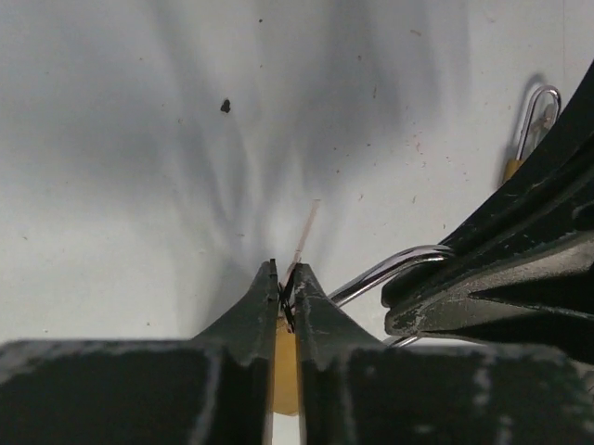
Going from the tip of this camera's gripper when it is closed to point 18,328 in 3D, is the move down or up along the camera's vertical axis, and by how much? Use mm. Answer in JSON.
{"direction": "down", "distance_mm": 20}

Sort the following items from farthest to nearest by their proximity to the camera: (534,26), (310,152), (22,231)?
(534,26)
(310,152)
(22,231)

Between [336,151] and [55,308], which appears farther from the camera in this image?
[336,151]

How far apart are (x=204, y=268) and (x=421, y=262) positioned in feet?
0.30

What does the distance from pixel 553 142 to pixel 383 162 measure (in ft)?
0.27

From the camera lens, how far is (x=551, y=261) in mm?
127

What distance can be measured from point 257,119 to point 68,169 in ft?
0.24

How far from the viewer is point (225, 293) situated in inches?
7.05

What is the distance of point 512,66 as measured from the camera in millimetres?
233

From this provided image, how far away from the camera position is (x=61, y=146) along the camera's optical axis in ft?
0.45

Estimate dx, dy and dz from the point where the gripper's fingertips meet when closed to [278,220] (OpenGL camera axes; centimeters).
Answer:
(-0.5, 2.0, -3.4)

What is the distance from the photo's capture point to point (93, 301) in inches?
6.04

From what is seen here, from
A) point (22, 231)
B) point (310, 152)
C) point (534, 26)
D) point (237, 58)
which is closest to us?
point (22, 231)

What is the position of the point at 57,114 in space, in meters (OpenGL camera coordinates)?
(-0.082, 0.037, -0.135)

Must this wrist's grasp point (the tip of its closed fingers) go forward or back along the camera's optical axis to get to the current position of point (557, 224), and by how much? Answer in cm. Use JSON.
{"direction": "back", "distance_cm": 2.8}

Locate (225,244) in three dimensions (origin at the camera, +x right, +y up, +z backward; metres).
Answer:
(-0.031, -0.009, -0.174)

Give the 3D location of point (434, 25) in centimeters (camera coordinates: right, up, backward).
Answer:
(6.9, 9.9, -20.0)

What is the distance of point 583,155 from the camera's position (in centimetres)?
12.8

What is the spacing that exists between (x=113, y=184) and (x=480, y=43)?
0.20m

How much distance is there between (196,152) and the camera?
0.16m

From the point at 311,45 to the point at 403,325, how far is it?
123 mm

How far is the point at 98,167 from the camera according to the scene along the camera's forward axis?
144 millimetres

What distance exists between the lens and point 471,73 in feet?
0.72

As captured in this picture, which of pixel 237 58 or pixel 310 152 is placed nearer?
pixel 237 58

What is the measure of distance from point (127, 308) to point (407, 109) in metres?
0.16

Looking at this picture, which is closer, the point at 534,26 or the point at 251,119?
the point at 251,119

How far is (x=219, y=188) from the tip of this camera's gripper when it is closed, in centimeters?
4.8
